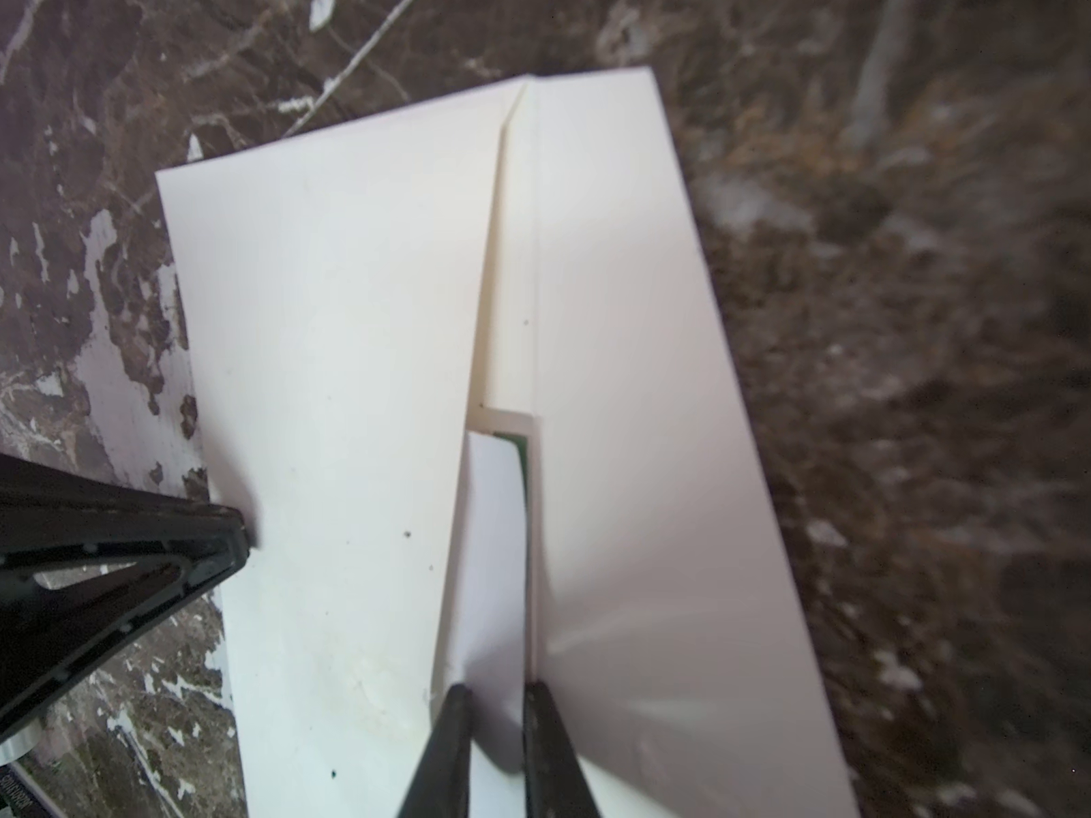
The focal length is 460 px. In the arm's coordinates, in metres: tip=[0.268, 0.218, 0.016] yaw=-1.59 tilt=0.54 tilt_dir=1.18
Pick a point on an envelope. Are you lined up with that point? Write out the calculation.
Envelope: pixel (442, 268)
Spot straight below the gripper: (496, 663)
Error right in the image: about -0.014 m
Error up in the image: about 0.075 m
Image right, in the arm's axes = (cos(yaw), sin(yaw)) = (cos(-1.59), sin(-1.59)) = (-0.019, -1.000)
Image up, in the arm's axes = (-sin(yaw), cos(yaw)) = (1.000, -0.019)
Move = error right * image right + error up * image up = -0.014 * (-0.019, -1.000) + 0.075 * (1.000, -0.019) = (0.075, 0.013) m
New position = tip + move = (0.268, 0.218) + (0.075, 0.013) = (0.343, 0.231) m
Distance to move = sqrt(0.075^2 + 0.013^2) = 0.076 m
Lined up (within 0.02 m)? 0.076 >= 0.02, so no
